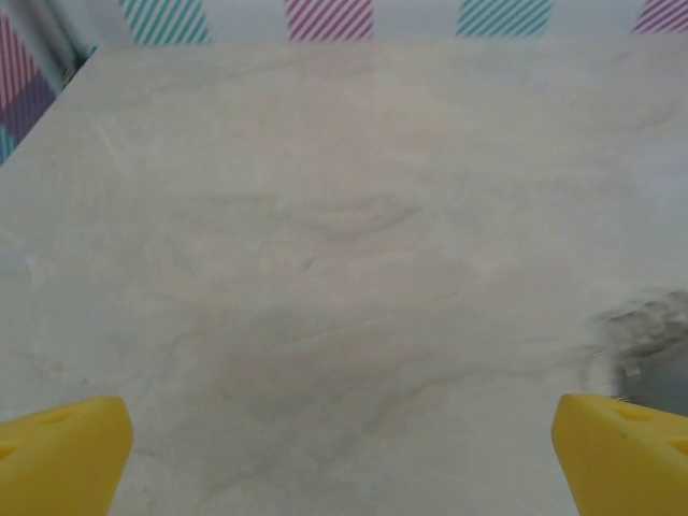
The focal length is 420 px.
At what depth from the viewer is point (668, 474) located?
6.3 centimetres

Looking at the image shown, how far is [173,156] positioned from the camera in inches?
12.96

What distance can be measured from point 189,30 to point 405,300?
0.40 meters

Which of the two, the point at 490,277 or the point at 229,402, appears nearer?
the point at 229,402

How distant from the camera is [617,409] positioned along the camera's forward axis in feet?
0.27

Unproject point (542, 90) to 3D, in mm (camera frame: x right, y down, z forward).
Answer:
(174, -144, 356)

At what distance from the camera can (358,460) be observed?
18.9 centimetres

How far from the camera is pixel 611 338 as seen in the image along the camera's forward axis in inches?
8.58

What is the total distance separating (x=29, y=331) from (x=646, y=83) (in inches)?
19.42

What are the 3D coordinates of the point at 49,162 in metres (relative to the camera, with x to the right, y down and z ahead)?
(-0.230, -0.077, 0.334)

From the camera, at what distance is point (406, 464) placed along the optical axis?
18.7cm

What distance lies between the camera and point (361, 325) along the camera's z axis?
23.1cm

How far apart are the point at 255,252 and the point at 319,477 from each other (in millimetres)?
137

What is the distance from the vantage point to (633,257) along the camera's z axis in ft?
0.81

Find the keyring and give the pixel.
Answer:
(645, 328)

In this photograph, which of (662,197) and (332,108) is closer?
(662,197)

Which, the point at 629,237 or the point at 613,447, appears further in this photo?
the point at 629,237

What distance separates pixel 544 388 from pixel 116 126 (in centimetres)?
37.4
